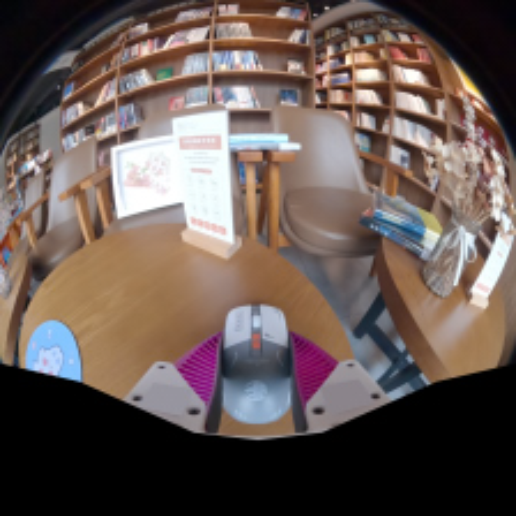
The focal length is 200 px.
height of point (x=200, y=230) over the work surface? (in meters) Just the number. 0.021
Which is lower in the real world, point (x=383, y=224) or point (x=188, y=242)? point (x=188, y=242)
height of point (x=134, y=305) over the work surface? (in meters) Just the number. 0.000
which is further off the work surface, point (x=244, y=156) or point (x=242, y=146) point (x=242, y=146)
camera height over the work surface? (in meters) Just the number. 0.205
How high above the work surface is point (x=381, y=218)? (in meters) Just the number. 0.033
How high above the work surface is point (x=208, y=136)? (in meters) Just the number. 0.182
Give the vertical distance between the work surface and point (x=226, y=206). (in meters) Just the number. 0.081
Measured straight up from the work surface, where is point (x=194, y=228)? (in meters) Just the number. 0.021
